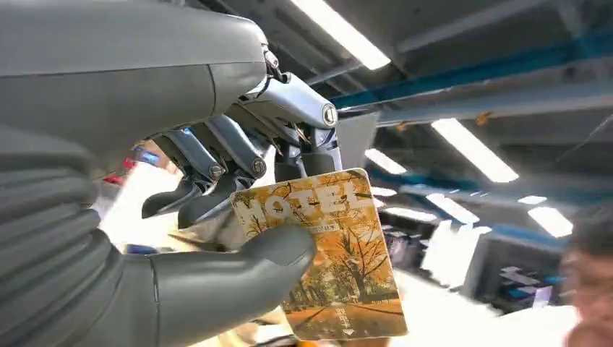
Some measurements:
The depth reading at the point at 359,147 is 60.7 cm.
